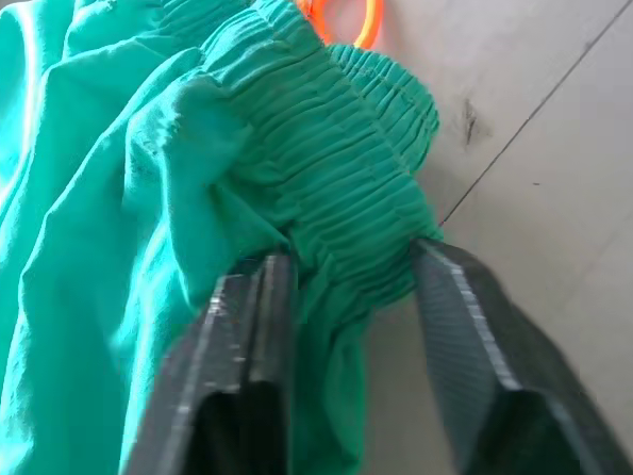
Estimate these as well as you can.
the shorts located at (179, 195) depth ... 87 millimeters.
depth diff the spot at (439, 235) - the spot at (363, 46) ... -27 millimeters.
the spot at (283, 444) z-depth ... 63 millimeters.
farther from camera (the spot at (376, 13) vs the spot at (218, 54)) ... The spot at (376, 13).
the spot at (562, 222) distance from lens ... 107 millimeters.
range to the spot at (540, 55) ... 120 millimeters.
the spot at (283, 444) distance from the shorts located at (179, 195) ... 53 millimeters.
